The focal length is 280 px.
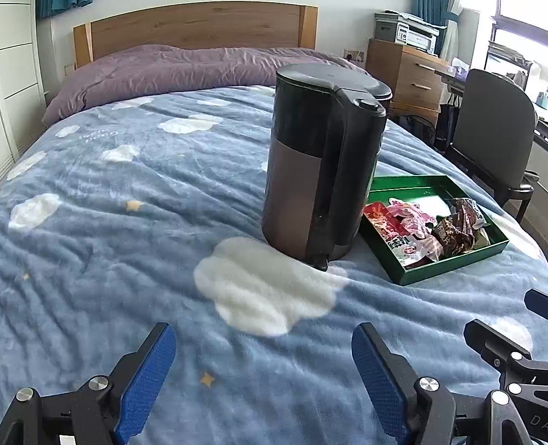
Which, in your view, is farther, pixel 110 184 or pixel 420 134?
pixel 420 134

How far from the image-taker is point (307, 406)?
21.6 cm

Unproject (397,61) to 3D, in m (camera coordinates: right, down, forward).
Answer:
(0.819, -1.085, 1.500)

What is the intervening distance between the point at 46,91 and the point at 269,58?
1.480m

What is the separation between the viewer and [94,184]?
1.565 ft

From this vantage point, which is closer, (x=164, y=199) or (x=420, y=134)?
(x=164, y=199)

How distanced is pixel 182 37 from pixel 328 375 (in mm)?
1834

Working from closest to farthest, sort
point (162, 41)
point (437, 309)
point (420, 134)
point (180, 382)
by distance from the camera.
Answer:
point (180, 382) < point (437, 309) < point (162, 41) < point (420, 134)

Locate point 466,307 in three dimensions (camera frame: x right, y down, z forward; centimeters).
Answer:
(27.0, 10.9, 30.8)

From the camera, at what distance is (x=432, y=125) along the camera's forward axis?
1600 millimetres

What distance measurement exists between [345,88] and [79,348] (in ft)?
1.252

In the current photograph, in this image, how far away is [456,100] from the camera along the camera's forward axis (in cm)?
147.5

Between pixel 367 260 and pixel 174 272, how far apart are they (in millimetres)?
263

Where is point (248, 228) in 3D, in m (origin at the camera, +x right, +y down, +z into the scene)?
(-0.037, 0.009, 0.404)

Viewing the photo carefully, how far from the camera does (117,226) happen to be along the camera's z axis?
38.3 cm

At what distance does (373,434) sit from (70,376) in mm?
323

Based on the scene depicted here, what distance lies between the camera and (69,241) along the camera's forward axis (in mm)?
352

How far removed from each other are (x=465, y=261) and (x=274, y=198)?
0.318m

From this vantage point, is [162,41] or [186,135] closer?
[186,135]

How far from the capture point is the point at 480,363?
241 millimetres

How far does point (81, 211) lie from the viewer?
1.341 ft

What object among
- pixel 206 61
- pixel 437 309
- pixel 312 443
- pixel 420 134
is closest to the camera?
pixel 312 443

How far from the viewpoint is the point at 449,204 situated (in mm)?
469
